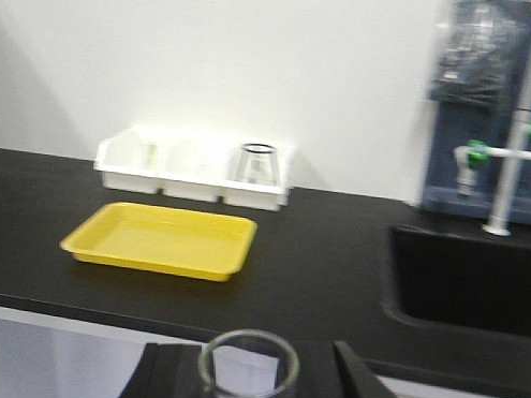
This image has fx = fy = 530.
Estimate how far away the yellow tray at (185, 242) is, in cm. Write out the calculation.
True size ≈ 33.6 cm
Endpoints: (77, 228), (246, 251)
Size in pixels = sqrt((246 - 77)^2 + (251 - 228)^2) = 171 px
Depth = focal length * true size / size in pixels = 530 * 33.6 / 171 = 104.1 cm
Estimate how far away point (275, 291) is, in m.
0.920
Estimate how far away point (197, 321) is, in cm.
81.9
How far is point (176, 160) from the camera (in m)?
1.382
